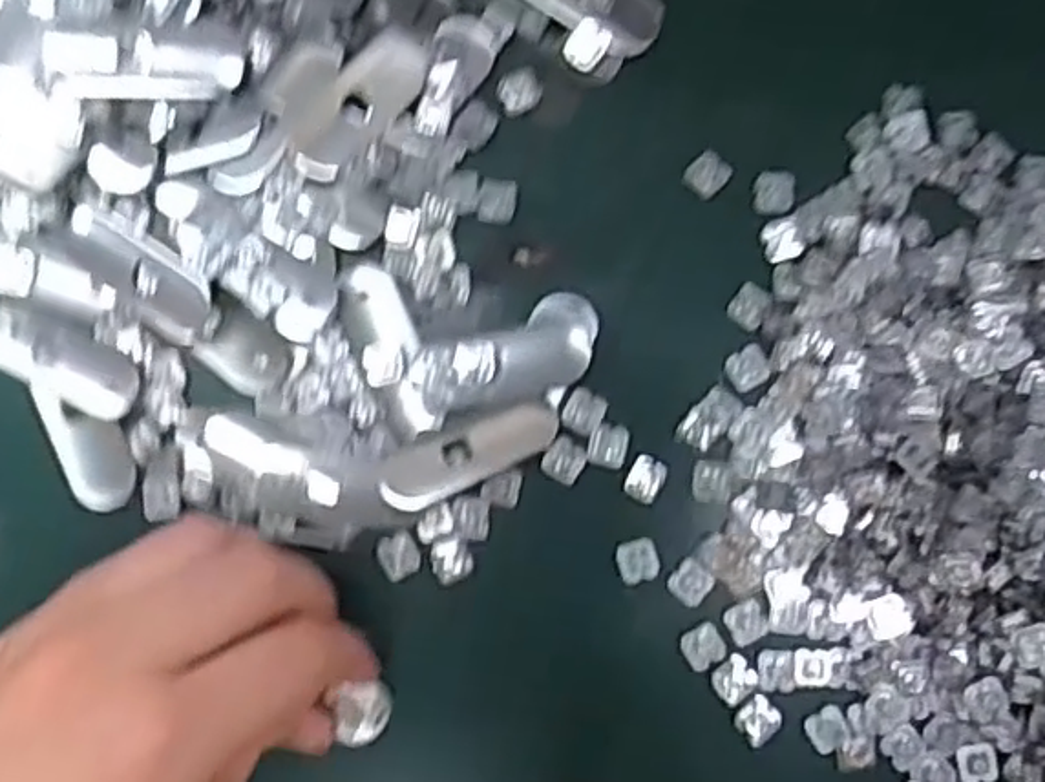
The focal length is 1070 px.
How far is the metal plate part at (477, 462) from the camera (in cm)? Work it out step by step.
Opposite edges: (380, 495), (553, 411)
Physical size ≈ 5.2 cm
Size in pixels = √((553 - 380)² + (495 - 411)²) = 192 px
Depth = focal length × physical size / size in pixels = 1070 × 5.2 / 192 = 29.0 cm
